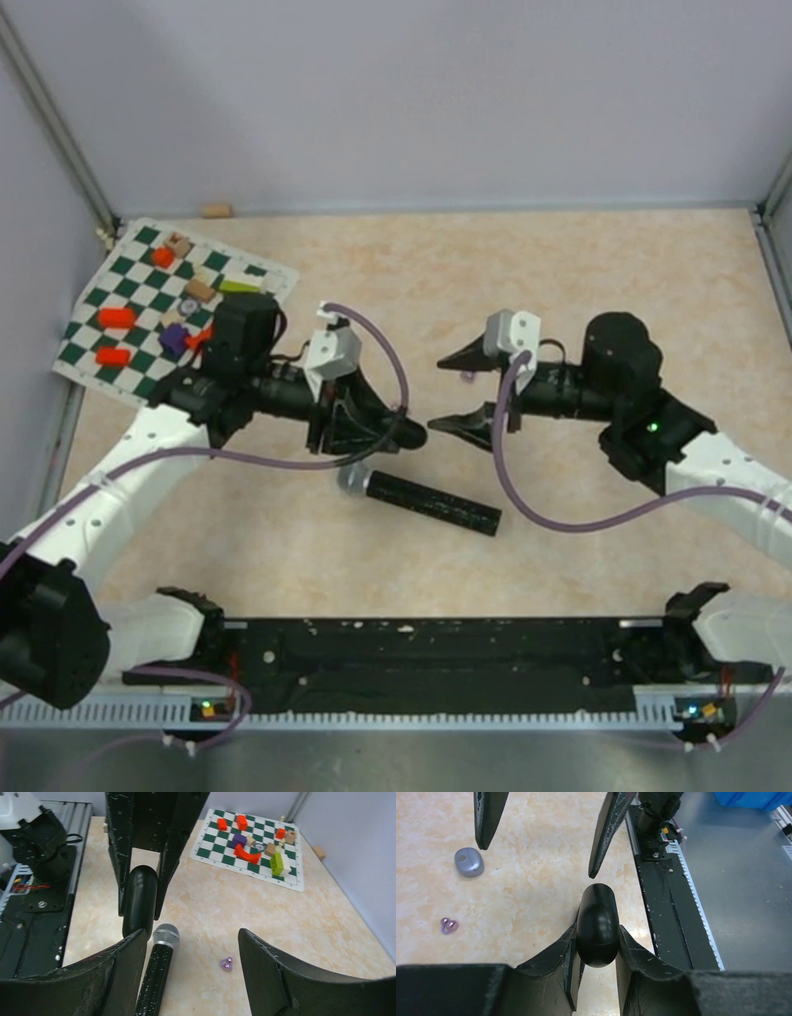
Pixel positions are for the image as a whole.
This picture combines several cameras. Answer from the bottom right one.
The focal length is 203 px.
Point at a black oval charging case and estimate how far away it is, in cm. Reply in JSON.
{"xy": [597, 925], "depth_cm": 10.6}
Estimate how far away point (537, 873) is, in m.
0.425
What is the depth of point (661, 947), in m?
0.389
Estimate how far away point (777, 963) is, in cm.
40.7
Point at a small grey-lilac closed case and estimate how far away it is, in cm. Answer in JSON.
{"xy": [469, 862], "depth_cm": 38.2}
